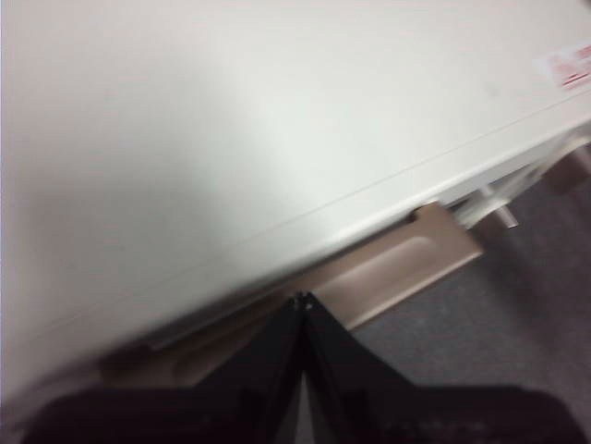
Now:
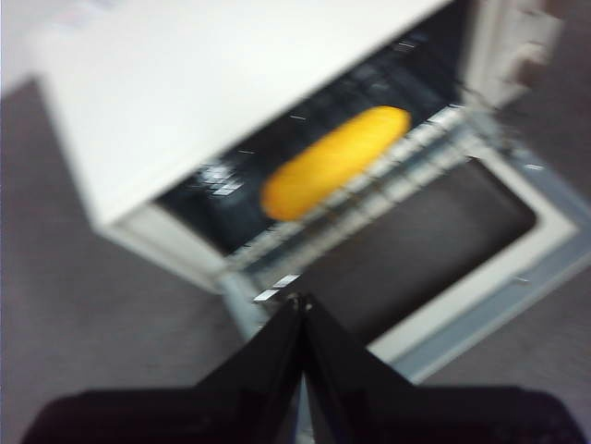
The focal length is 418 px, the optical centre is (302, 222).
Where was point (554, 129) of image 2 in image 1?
[483, 271]
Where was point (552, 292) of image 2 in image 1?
out of view
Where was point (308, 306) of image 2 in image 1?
on the gripper
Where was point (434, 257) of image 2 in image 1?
hidden
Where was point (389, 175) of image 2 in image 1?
hidden
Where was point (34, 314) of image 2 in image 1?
out of view
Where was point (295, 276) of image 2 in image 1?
hidden
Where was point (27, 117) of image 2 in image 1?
out of view
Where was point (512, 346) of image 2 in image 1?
out of view
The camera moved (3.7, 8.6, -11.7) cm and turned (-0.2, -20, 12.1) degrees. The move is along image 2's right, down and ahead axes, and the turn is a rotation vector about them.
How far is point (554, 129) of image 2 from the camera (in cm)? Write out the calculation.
Match in image 1: (483, 271)
Lens distortion: small
Corrected for the turn = (483, 271) rotated by (0.2, 20, -12.1) degrees = (705, 215)
Shift in x = 705 − 554 = 151 px
Pixels from centre = 705 − 302 = 403 px
Depth = (focal length × move right − pixels from centre × move ahead) / shift = (418 × 3.7 − 403 × (-11.7)) / 151 = (1546.6 − (-4715.1)) / 151 = 6261.7 / 151 = 41.5 cm
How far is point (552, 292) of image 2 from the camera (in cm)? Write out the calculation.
Match in image 1: out of view, so can't triangulate
Depth ≈ 35.2 cm
